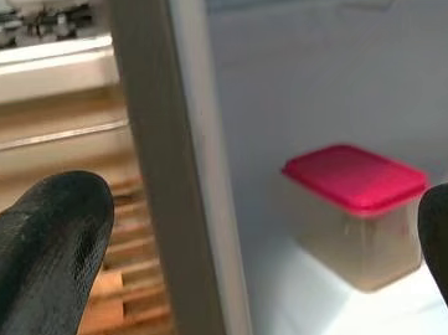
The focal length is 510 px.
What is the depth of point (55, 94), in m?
0.620
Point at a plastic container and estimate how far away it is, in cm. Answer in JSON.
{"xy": [350, 201], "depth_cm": 31.5}
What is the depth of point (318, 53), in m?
0.420
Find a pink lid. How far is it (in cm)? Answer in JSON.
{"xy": [361, 180], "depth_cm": 33.4}
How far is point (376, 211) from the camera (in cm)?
31.0
